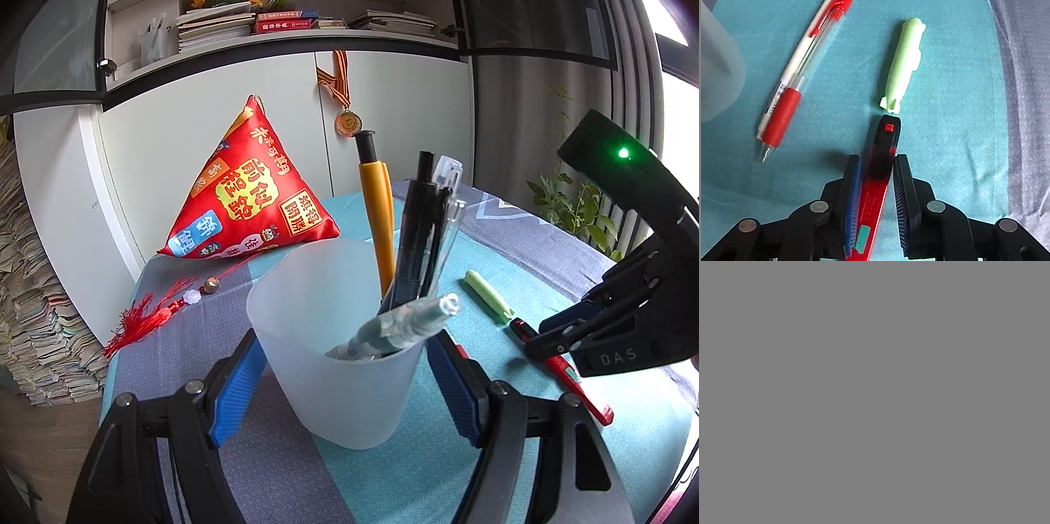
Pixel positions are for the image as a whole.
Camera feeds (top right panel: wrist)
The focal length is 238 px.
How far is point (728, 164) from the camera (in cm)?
12.9
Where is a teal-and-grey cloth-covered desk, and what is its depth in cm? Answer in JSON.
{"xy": [958, 107], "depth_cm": 14.1}
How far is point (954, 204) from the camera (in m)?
0.122
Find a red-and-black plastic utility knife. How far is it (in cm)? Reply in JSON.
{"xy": [871, 197], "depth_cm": 11.9}
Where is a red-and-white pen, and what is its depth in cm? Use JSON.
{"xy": [808, 64], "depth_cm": 14.8}
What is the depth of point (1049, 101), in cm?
14.1
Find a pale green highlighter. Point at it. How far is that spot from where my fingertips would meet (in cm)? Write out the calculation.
Where the fingertips would meet: pixel (880, 165), depth: about 12.9 cm
Pale green highlighter: pixel (904, 64), depth: about 13.9 cm
Forward = object depth - fingertip depth = 13.9 - 12.9 = 1.0 cm
Right of the fingertips: about 1.4 cm
Down from the fingertips: about -5.7 cm
Distance = sqrt(forward^2 + right^2 + down^2) = sqrt(1.0^2 + 1.4^2 + (-5.7)^2) = 6.0 cm
